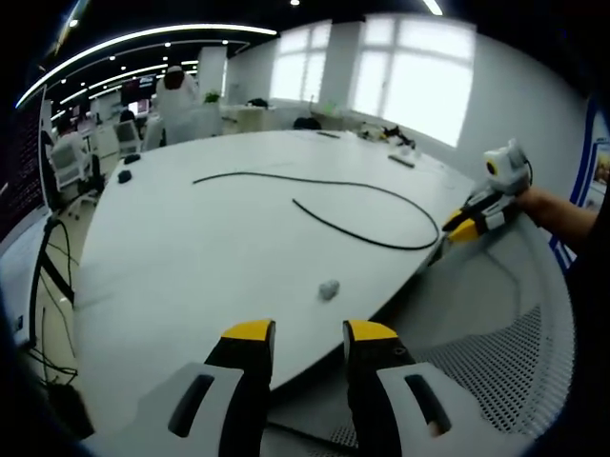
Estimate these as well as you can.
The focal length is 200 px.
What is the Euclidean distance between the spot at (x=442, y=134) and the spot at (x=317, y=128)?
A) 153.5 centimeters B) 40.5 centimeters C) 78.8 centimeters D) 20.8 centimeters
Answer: A)
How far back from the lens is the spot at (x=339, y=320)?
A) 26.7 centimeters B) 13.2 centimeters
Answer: A)
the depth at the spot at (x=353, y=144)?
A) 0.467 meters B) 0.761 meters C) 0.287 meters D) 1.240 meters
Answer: D)
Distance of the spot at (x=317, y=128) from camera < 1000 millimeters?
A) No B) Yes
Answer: A)
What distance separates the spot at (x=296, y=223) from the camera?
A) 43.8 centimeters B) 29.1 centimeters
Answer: A)
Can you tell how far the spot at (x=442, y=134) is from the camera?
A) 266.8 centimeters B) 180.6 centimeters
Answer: B)
